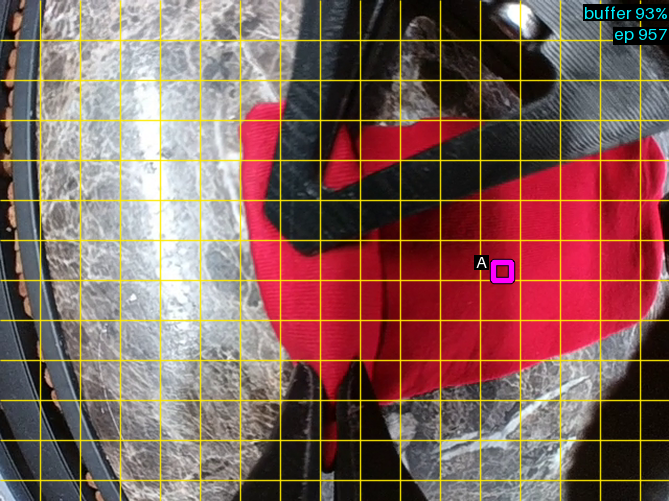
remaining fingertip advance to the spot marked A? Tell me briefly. 3.0 cm or so.
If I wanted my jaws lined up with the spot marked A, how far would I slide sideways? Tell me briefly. Estimate: 5.3 cm to the right.
